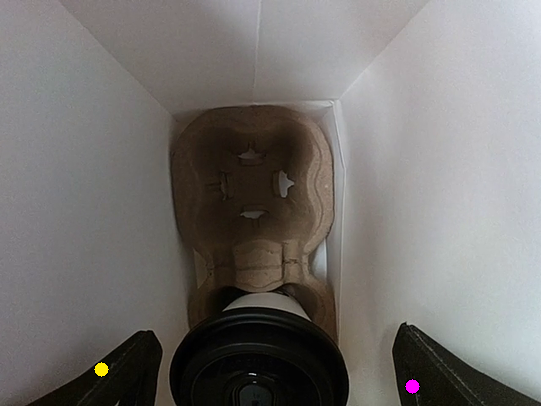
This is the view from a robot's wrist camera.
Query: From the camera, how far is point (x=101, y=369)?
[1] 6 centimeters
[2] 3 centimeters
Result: [1] 6 centimeters
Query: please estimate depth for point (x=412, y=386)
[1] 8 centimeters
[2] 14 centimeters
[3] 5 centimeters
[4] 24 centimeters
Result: [1] 8 centimeters
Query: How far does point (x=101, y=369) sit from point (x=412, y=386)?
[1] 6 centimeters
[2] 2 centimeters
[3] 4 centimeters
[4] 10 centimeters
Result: [4] 10 centimeters
